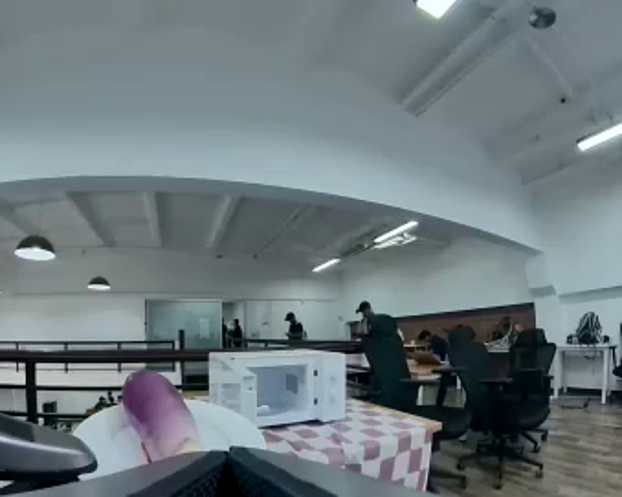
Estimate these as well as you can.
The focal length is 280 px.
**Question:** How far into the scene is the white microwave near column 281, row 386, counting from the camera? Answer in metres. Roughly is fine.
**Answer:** 1.1

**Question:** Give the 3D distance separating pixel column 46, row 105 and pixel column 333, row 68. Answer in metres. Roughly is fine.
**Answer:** 2.6

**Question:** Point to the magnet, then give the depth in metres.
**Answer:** Not in view.

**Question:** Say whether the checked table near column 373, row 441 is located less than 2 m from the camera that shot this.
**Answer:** Yes.

